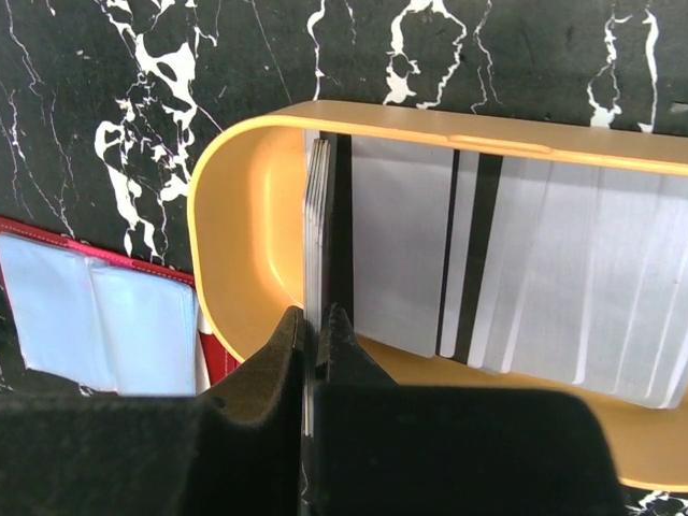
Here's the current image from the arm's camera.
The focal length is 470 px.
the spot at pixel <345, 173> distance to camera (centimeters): 16
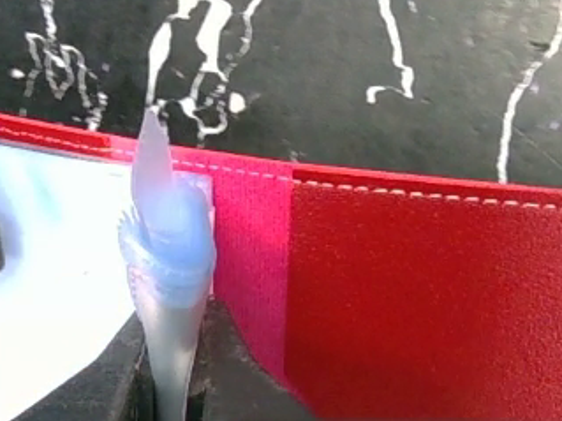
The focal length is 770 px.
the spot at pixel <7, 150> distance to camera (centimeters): 17
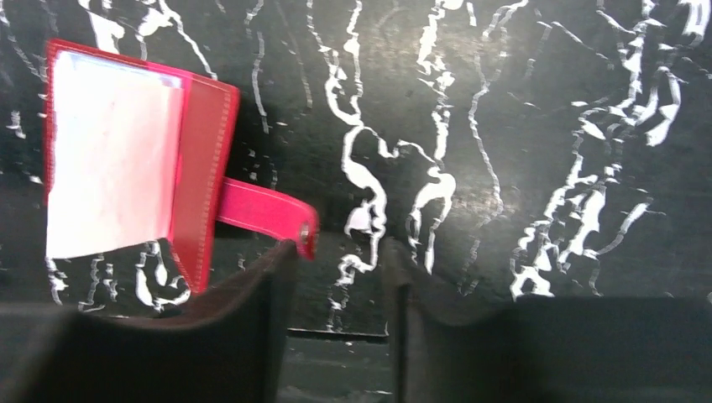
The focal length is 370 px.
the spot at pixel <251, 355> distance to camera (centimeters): 10
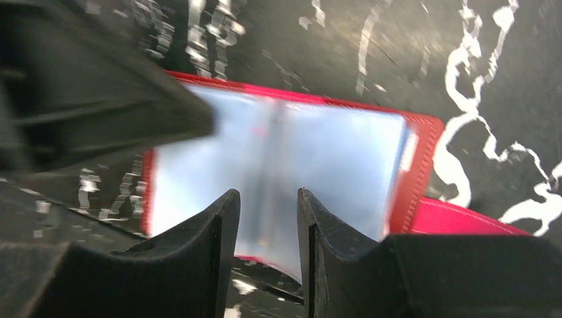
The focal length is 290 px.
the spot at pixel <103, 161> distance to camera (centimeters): 13
